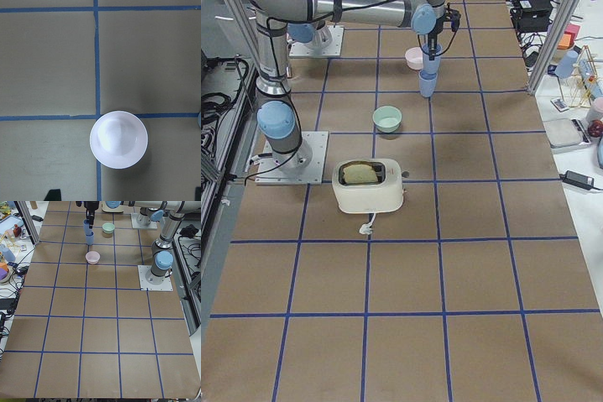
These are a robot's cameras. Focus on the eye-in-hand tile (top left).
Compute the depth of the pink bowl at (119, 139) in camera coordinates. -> The pink bowl at (119, 139) sits about 49.1 centimeters away.
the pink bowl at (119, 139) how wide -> 12.2 centimeters, roughly.
